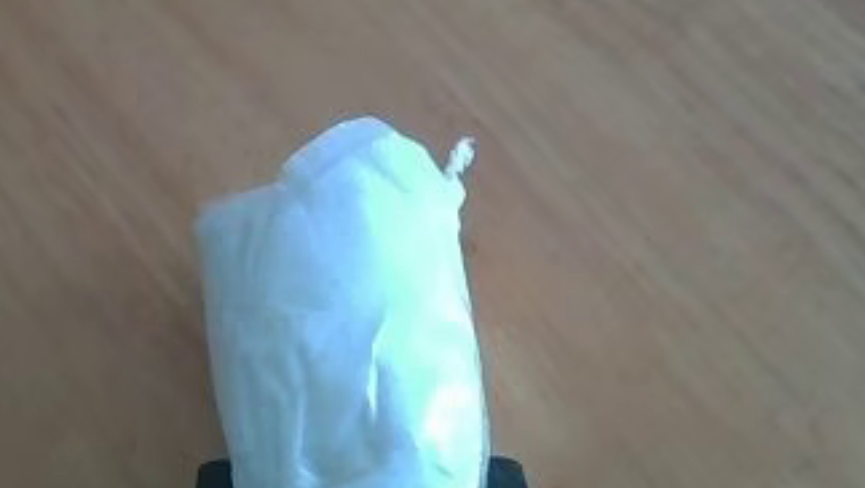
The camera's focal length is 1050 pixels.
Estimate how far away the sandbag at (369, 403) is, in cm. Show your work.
Actual size: about 4.0 cm
Endpoints: (217, 413), (484, 397)
Size in pixels = sqrt((484 - 217)^2 + (413 - 397)^2) = 267 px
Distance = focal length * actual size / size in pixels = 1050 * 4.0 / 267 = 15.7 cm
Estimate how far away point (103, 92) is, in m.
0.241
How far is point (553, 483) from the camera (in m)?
0.193
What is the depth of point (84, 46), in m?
0.248
